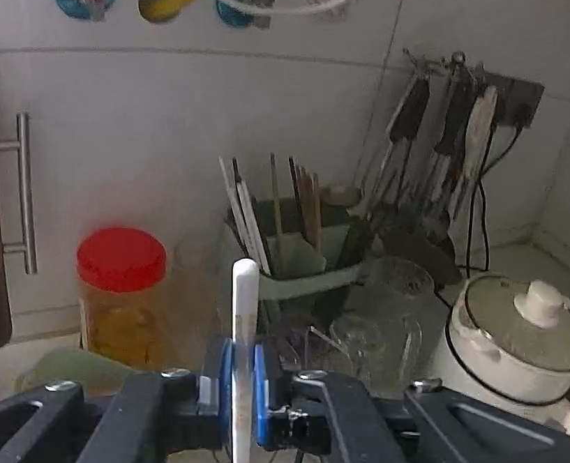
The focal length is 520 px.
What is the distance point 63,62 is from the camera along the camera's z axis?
1.437 ft

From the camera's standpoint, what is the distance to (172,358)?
23.47 inches

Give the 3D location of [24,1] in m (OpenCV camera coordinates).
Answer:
(-0.226, -0.204, 0.387)

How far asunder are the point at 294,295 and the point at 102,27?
1.164ft

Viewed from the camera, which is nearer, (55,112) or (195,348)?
(55,112)

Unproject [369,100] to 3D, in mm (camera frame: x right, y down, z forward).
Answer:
(112, -171, 670)

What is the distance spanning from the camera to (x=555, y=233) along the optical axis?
1110 mm

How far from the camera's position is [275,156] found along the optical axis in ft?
1.927

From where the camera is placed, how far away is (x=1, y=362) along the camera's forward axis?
0.544 m

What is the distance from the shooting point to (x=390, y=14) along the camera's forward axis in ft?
2.007

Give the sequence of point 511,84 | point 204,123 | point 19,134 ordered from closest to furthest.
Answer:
point 19,134 < point 204,123 < point 511,84

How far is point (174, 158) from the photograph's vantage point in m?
0.559

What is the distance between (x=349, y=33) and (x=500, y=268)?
0.649 metres

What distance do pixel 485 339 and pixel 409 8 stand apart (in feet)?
1.365

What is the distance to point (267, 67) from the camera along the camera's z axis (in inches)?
22.10

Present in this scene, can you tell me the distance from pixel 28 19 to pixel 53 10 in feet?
0.080

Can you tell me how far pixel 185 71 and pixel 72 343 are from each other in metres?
0.356

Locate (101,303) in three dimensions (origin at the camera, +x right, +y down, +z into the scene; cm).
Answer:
(-18.4, 7.3, 50.2)

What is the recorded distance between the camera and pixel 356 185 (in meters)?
0.728

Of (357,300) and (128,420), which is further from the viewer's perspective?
(357,300)

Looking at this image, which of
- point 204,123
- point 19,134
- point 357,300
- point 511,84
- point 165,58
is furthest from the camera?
point 511,84

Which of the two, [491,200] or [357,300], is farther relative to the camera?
[491,200]

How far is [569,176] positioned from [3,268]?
111.4 cm
